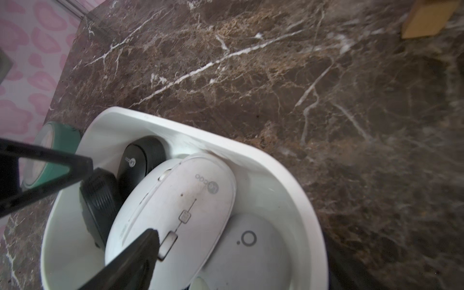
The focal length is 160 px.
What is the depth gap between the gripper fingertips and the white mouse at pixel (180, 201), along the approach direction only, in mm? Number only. 24
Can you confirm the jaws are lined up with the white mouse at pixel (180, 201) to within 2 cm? No.
